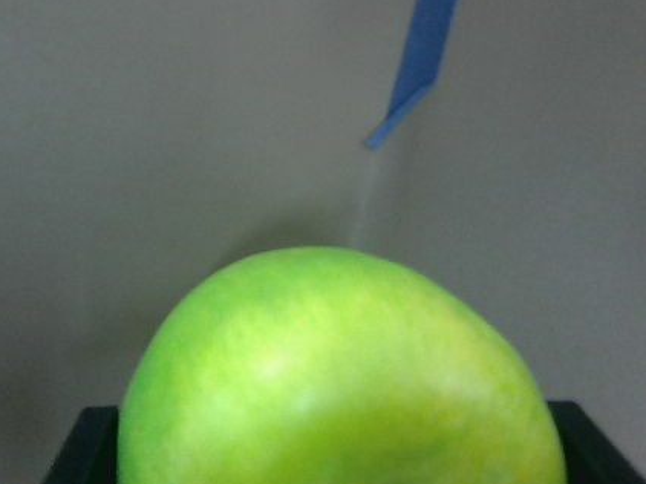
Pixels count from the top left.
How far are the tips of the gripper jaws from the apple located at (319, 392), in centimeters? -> 5.5
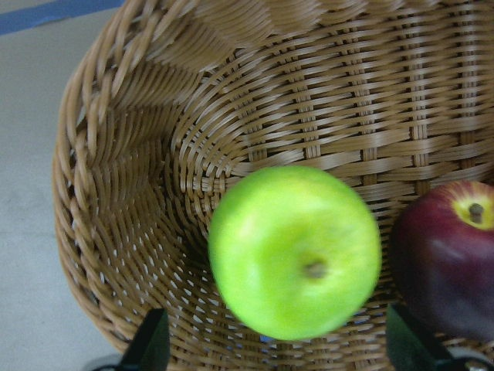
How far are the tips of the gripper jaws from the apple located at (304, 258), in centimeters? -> 2.8
